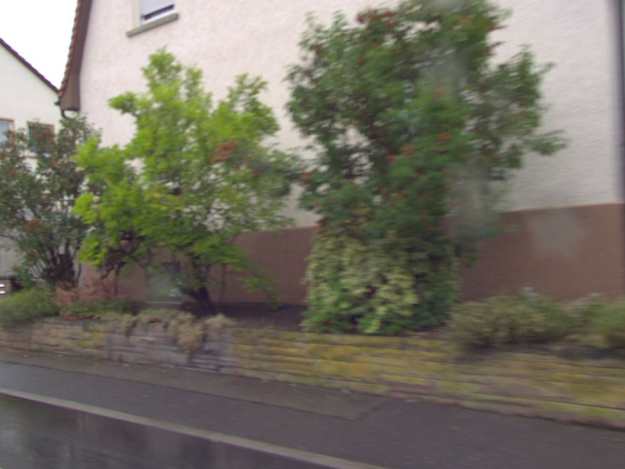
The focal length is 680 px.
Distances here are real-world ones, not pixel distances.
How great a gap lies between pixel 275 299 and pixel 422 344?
2.86 metres

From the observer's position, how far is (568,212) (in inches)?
307

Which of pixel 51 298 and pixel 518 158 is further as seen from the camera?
pixel 51 298

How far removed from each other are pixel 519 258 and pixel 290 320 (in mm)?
2677

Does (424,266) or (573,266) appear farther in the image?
(573,266)

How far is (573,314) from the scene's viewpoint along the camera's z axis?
19.8ft

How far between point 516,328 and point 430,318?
1181mm

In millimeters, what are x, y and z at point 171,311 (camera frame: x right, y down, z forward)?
(-1998, 1064, 9402)

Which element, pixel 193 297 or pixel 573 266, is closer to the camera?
pixel 573 266

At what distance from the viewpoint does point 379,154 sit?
6.81 meters

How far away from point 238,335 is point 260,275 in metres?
1.23

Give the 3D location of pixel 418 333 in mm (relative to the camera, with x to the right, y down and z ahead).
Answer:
(967, 905, 6506)

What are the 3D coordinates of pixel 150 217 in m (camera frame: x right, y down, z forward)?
(-1.88, -0.18, 7.69)

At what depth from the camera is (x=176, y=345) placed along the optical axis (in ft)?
25.9

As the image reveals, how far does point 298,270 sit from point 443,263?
10.1 ft

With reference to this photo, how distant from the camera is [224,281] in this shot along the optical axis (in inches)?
348

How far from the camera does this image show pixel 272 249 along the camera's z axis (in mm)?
10008

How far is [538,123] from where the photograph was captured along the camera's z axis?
7.86m

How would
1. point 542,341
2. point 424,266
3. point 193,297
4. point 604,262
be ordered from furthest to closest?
point 193,297
point 604,262
point 424,266
point 542,341

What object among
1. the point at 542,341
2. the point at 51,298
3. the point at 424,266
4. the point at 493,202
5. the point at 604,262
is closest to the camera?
the point at 542,341

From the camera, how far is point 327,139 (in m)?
8.00

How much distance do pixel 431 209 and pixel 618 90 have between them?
2937 millimetres

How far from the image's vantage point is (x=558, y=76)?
775 cm
